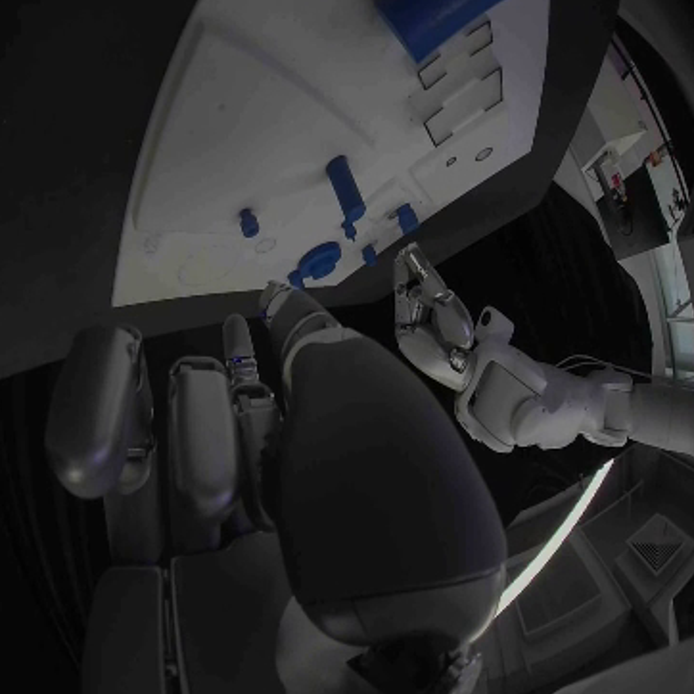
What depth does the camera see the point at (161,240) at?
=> Somewhere near 16.0 cm.
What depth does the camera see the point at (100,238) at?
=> Somewhere near 12.3 cm.
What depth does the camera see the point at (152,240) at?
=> Somewhere near 15.4 cm.
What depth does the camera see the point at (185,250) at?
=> Somewhere near 18.6 cm.
